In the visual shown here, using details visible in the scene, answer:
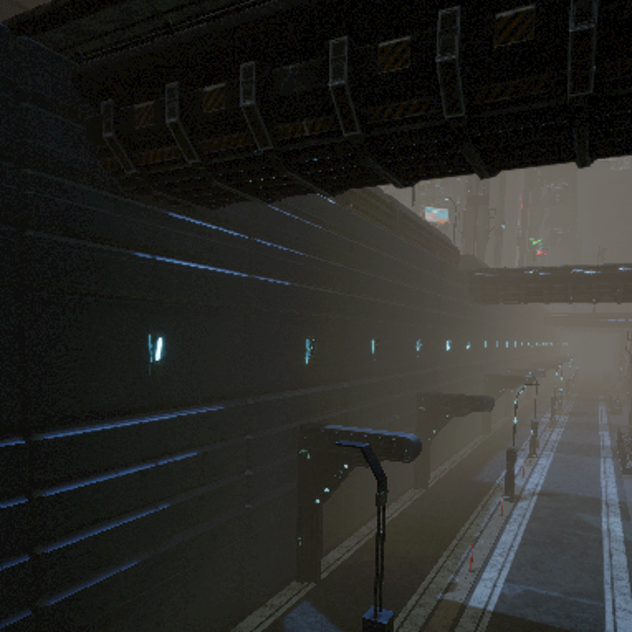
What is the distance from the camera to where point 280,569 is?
15.0 m

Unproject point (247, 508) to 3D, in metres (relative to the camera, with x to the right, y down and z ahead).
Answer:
(-1.82, 5.14, 13.39)

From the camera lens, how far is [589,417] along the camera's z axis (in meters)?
53.8

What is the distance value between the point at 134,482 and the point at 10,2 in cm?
1998

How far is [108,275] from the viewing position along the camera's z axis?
9.59 metres

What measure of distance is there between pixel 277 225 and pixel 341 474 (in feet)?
23.7

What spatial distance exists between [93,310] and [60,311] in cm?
67

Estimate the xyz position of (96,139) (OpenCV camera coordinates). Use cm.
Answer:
(-362, -282, 925)

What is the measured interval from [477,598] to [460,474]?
594 inches

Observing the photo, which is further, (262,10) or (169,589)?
(169,589)

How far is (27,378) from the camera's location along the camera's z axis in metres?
8.32

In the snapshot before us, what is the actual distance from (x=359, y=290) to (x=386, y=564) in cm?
968

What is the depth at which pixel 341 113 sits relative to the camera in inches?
285

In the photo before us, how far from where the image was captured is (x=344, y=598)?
14.4 meters

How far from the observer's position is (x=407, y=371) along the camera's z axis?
26.2 m

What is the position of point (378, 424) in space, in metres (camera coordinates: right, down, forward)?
(2.59, 4.62, 21.72)

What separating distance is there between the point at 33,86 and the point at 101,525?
7279mm

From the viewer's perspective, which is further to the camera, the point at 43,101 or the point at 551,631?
the point at 551,631

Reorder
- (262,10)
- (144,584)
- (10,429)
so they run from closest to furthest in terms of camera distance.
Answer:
1. (262,10)
2. (10,429)
3. (144,584)

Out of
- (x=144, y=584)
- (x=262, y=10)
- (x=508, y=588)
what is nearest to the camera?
(x=262, y=10)

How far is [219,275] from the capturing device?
12393 millimetres

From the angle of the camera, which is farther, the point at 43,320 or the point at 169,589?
the point at 169,589

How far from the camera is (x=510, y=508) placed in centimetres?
2314
